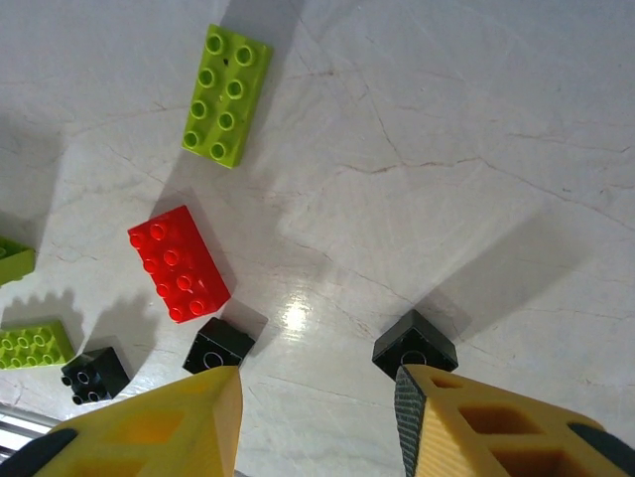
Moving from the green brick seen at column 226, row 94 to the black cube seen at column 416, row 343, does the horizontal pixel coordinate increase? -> Yes.
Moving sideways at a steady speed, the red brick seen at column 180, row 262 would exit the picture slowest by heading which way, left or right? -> Right.
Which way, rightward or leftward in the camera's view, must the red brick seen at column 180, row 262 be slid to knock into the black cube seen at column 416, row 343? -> Rightward.
